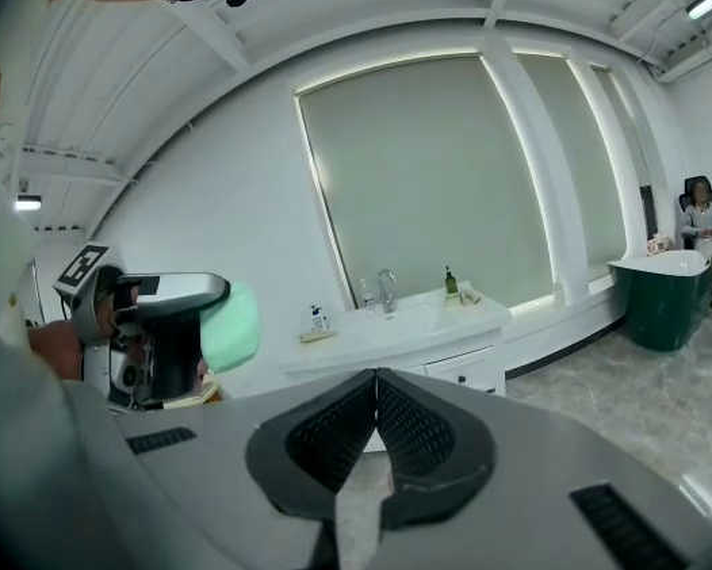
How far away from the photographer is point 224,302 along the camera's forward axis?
0.16 m

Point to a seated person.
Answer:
[704,225]

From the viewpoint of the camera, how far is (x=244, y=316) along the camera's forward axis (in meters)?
0.16

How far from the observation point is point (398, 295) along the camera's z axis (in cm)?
142.8

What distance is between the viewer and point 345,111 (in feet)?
4.01

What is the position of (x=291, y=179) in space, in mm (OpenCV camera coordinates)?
(-433, -688, 1236)

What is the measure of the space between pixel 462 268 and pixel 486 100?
1289 millimetres

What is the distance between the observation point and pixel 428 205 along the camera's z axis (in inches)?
49.51

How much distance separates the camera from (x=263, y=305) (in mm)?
1439

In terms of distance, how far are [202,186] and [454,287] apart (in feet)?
6.62

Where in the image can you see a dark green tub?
(669, 289)

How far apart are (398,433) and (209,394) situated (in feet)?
3.92

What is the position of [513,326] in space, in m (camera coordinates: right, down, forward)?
(1.075, 0.302, 1.163)

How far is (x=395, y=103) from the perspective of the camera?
3.742 feet

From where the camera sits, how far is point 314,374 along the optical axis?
865mm

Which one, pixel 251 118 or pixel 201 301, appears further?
pixel 251 118

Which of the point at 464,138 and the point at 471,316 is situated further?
the point at 464,138

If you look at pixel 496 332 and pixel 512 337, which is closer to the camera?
pixel 496 332

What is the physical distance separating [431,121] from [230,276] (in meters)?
1.85
